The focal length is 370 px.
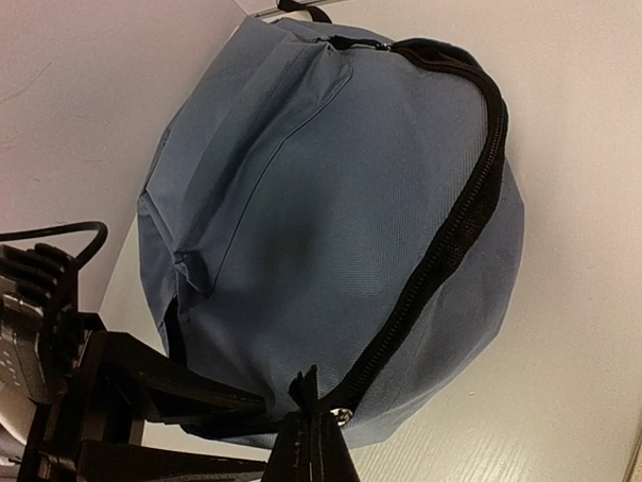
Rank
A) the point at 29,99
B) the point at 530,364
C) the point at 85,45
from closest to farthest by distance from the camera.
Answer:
the point at 530,364 → the point at 29,99 → the point at 85,45

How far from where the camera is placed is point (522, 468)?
0.196 m

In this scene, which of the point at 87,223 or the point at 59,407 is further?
the point at 87,223

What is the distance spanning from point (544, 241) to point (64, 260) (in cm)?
29.0

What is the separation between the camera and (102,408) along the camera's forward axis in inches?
5.15

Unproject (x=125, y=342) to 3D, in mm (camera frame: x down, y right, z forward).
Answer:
(47, -91, 150)

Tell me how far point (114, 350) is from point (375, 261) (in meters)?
0.131

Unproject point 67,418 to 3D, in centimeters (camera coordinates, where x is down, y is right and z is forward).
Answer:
(7.4, -10.4, 11.4)

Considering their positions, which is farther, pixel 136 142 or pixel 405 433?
pixel 136 142

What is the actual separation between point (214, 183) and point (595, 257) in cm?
29.2

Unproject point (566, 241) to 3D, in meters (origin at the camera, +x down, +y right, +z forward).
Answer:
(0.000, 0.185, 0.234)

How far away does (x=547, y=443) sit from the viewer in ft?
0.639

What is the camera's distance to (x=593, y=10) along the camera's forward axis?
0.263 m

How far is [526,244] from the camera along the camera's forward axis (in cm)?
25.0

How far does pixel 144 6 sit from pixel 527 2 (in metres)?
0.583

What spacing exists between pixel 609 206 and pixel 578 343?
10.7 centimetres

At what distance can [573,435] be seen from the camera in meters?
0.186

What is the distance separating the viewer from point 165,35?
1.768ft

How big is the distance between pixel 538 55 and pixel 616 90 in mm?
86

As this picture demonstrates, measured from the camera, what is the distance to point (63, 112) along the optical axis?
44.4cm

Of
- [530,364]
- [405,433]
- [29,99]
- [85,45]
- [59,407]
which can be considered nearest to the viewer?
[59,407]

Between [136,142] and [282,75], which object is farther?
[136,142]

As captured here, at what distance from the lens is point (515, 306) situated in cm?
24.1
